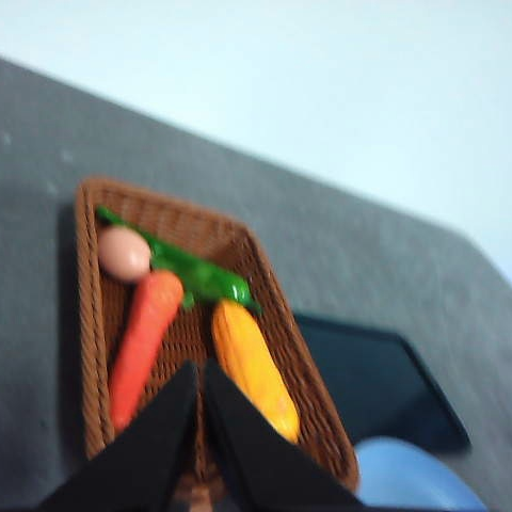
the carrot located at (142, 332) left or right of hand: left
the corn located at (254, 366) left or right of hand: right
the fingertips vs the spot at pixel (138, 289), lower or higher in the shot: lower
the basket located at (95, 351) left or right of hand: left
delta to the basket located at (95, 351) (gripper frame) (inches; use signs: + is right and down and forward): -2.6, 3.5, 6.1
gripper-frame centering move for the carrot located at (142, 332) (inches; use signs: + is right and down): -1.7, 4.2
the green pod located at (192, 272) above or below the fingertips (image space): above
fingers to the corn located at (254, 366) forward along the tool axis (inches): 8.4
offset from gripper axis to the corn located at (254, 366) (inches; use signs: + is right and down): 1.6, 5.4
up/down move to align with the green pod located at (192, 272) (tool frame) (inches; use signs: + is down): 3.7
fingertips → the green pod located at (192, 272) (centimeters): 31.1
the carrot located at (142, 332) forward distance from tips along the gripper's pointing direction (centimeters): 21.1
